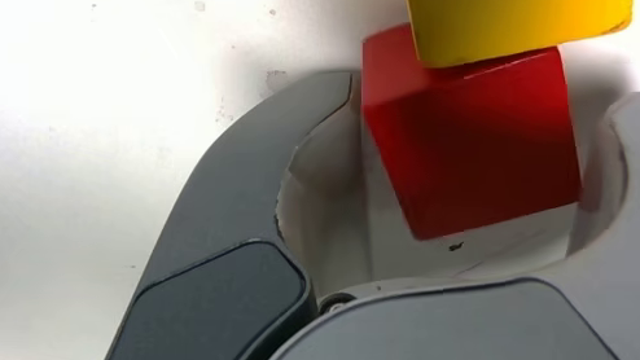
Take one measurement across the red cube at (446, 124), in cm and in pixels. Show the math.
Physical span ≈ 4.0 cm
Opposite edges: (376, 142), (567, 94)
Apparent span = √((567 - 376)² + (142 - 94)²) = 197 px
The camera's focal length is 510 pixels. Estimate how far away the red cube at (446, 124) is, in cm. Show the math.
Depth = focal length · physical span / apparent span = 510 · 4.0 / 197 = 10.4 cm
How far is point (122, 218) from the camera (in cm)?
17.2
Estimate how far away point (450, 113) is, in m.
0.105
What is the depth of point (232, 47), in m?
0.139
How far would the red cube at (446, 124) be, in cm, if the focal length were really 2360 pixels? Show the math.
Depth = focal length · physical span / apparent span = 2360 · 4.0 / 197 = 47.9 cm
